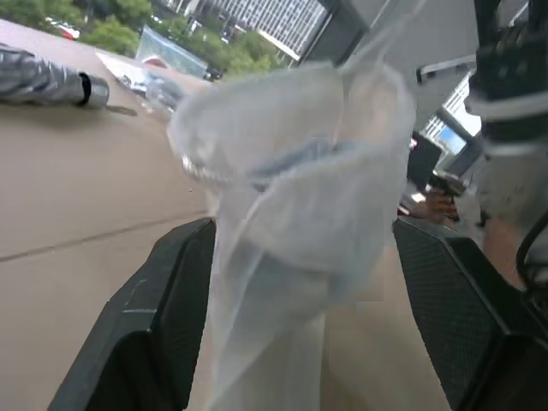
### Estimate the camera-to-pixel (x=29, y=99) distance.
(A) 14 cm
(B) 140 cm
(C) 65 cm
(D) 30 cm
(D)

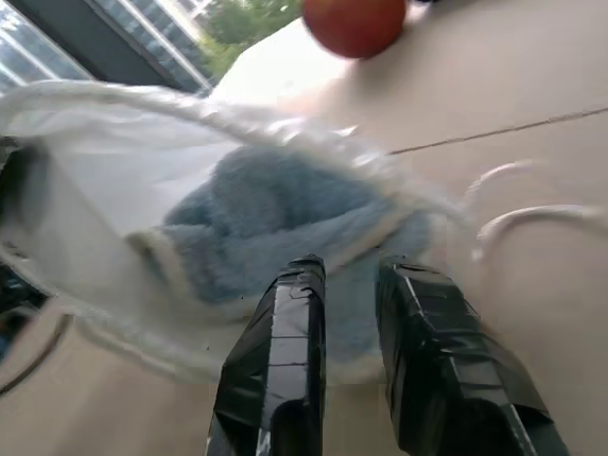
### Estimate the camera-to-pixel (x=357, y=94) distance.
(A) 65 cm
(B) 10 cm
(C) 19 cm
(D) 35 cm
(D)

